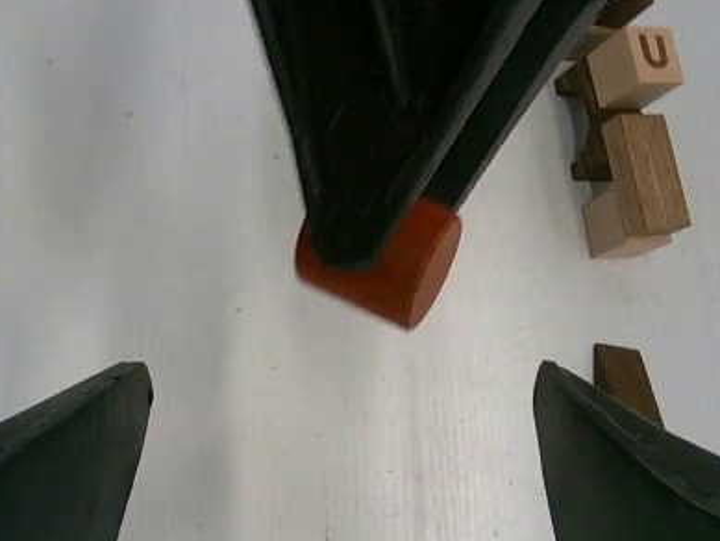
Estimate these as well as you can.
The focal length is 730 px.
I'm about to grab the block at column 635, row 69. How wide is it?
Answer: 4.0 centimetres.
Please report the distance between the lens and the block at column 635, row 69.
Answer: 34.5 centimetres.
